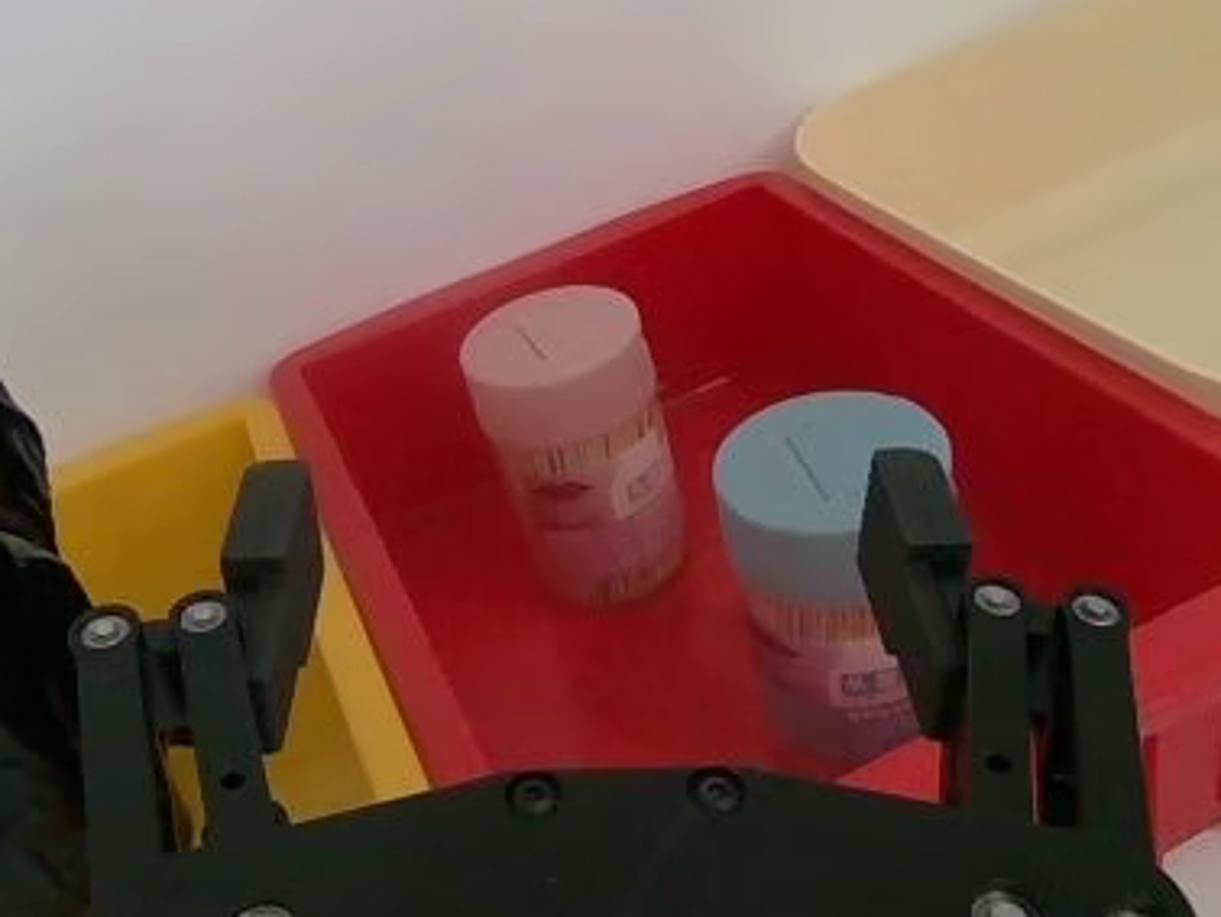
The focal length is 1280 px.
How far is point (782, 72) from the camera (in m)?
0.458
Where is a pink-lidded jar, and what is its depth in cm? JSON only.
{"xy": [561, 371], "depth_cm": 34.2}
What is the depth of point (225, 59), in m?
0.364
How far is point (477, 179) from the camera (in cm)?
41.6
